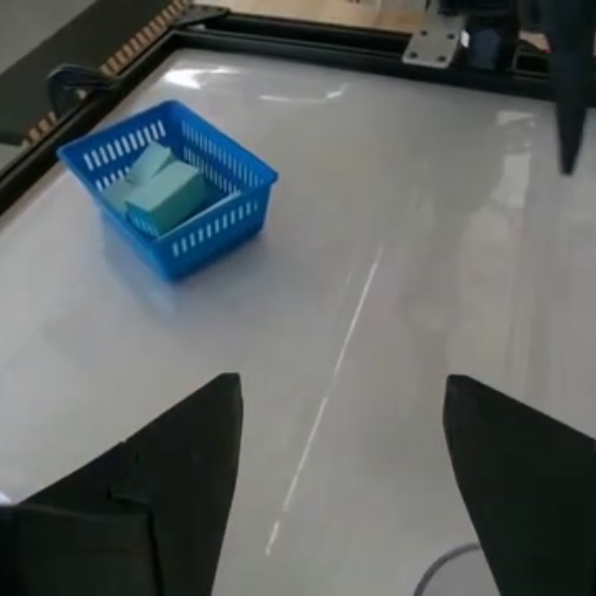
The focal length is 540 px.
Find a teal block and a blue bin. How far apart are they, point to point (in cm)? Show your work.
Teal block: at (156, 158), depth ~ 45.9 cm
Blue bin: at (101, 154), depth ~ 45.4 cm
Gap across the image ~ 4.6 cm
Depth gap = 45.9 - 45.4 = 0.5 cm
Total distance = sqrt(gap across the image**2 + depth gap**2) = sqrt(4.6**2 + 0.5**2) = 4.6 cm
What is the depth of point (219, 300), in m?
0.399
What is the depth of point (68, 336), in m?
0.385
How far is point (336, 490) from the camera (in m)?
0.305
